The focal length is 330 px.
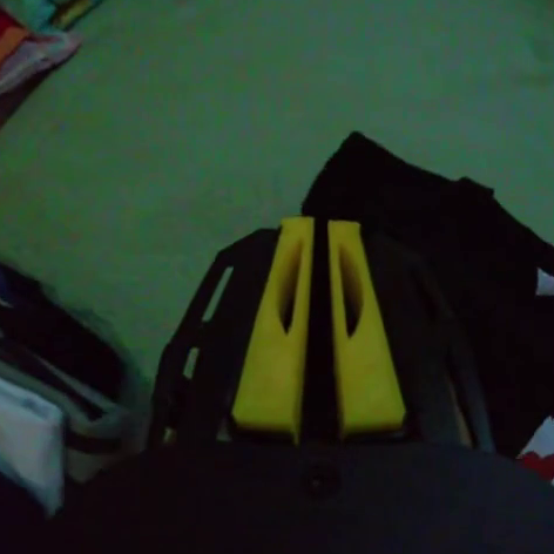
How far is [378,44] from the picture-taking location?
36.8cm

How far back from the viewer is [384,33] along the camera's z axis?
0.374m

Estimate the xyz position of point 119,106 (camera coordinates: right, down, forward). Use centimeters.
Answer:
(-21.8, -21.6, 37.8)

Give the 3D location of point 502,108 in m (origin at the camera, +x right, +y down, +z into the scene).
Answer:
(0.291, -0.216, 0.323)

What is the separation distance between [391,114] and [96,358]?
0.389m

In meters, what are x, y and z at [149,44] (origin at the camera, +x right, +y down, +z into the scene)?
(-0.213, -0.348, 0.414)

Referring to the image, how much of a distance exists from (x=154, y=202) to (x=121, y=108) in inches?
6.61

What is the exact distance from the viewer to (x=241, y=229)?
305mm

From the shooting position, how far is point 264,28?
0.395m

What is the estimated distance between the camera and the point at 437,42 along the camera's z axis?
1.195ft

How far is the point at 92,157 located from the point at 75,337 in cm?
22.0

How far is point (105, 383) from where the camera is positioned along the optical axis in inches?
9.86

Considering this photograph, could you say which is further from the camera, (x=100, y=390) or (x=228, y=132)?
(x=228, y=132)

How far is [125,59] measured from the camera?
41.0 cm

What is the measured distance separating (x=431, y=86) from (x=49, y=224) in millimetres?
497

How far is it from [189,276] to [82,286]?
0.120 meters

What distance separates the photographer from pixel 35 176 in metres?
0.365

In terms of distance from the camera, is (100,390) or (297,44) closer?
(100,390)

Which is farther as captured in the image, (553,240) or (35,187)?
(35,187)

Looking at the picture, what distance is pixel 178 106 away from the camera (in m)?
0.363

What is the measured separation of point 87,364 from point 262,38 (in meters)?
0.447
